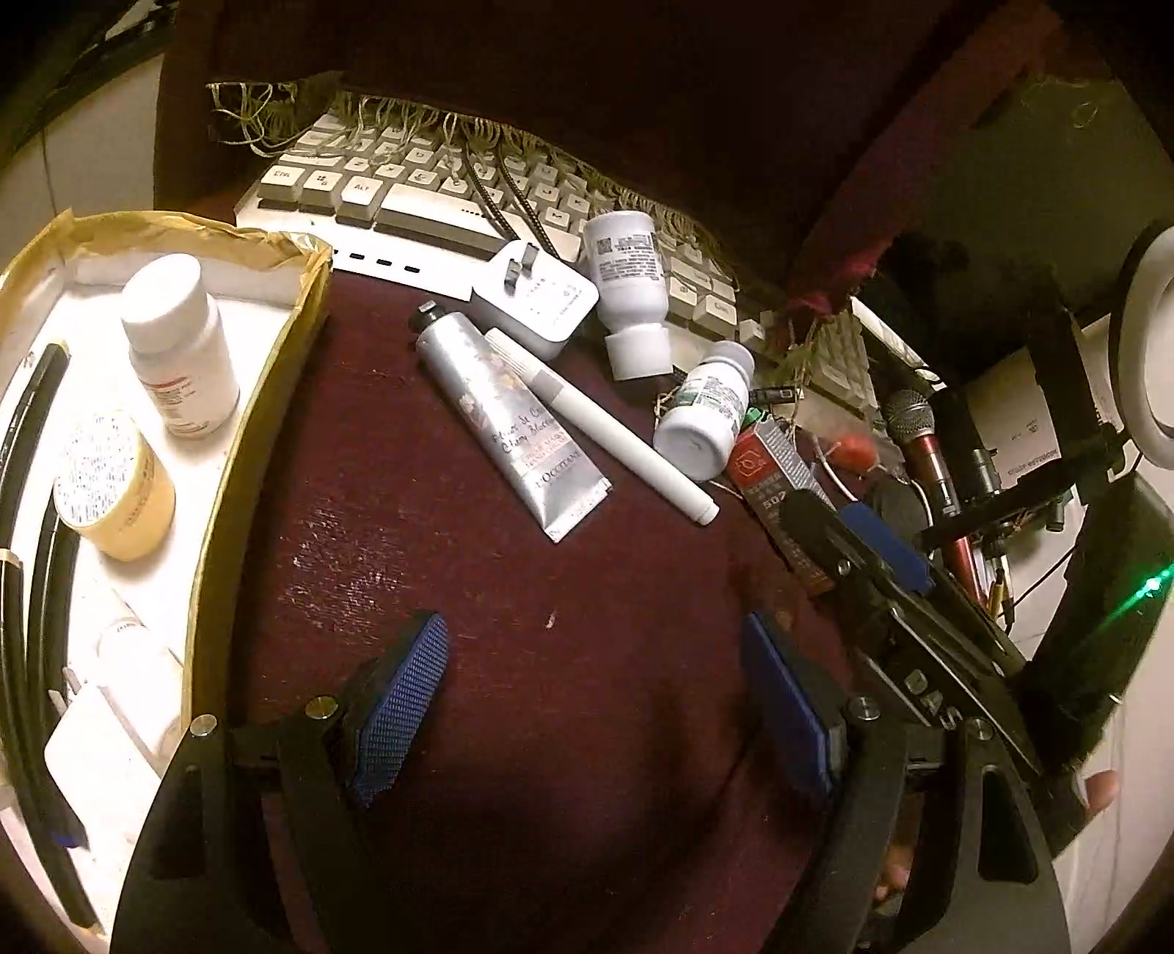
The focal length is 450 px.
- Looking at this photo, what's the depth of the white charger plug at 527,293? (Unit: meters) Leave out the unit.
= 0.184
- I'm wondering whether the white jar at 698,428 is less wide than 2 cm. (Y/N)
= N
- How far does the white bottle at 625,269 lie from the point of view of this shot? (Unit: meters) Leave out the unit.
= 0.187
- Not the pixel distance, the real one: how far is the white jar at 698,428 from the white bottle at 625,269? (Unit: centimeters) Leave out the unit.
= 8.0
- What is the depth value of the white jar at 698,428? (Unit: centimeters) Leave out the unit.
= 19.3
